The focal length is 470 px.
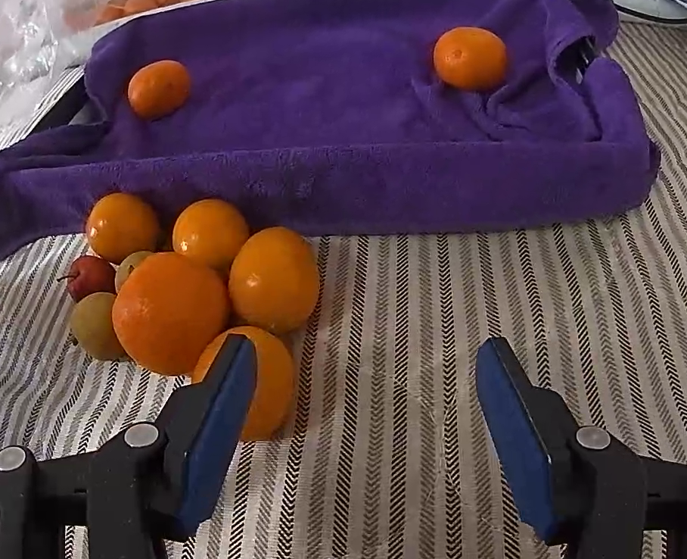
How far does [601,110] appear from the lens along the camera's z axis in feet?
0.585

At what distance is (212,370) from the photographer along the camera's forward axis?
0.327 feet

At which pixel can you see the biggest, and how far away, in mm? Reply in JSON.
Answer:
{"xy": [171, 313], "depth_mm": 139}

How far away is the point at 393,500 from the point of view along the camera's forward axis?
125 mm

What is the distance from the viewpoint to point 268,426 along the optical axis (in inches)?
5.37

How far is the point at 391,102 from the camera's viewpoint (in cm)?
23.1

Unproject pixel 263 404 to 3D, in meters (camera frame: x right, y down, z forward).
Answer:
(-0.023, 0.037, 0.132)

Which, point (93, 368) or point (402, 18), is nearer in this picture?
point (93, 368)

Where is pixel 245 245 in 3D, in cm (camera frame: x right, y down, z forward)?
(-3.4, -1.1, 16.1)

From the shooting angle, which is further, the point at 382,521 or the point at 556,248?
the point at 556,248

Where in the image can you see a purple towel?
[324, 135]

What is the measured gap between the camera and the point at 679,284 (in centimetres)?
14.7

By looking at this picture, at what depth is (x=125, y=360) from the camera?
6.66 inches

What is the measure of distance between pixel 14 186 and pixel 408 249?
20.9 centimetres

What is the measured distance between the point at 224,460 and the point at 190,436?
13 millimetres

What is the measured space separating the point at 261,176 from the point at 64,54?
334 millimetres

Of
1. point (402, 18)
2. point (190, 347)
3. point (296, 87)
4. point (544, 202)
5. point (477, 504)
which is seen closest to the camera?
point (477, 504)

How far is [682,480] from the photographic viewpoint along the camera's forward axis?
64 millimetres

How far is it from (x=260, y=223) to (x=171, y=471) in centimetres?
12.9
